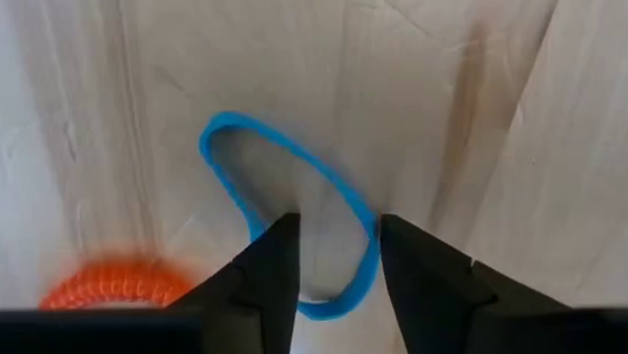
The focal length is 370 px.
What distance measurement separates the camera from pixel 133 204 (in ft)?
0.336

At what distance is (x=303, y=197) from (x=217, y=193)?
0.024m

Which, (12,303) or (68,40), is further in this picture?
(12,303)

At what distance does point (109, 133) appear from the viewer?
92mm

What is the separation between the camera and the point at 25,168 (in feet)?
0.313

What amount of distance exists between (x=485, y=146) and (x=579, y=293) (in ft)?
0.248

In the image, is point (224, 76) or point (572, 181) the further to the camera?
point (572, 181)

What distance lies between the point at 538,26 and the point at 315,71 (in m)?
0.052

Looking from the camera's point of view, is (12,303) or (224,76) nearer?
(224,76)

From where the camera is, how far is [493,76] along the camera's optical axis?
0.089 meters

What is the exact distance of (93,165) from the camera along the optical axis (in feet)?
0.314

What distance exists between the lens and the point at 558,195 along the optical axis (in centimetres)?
10.9

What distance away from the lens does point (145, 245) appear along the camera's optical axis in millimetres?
110

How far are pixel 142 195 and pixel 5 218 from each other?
0.133 ft

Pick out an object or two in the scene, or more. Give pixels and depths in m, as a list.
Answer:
- wooden worktop (517,100): 0.093 m

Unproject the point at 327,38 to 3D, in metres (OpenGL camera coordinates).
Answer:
(0.003, 0.031, -0.083)

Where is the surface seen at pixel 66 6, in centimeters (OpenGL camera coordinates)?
(-5.2, 3.6, -7.6)

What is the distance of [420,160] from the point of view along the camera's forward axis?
0.329 ft
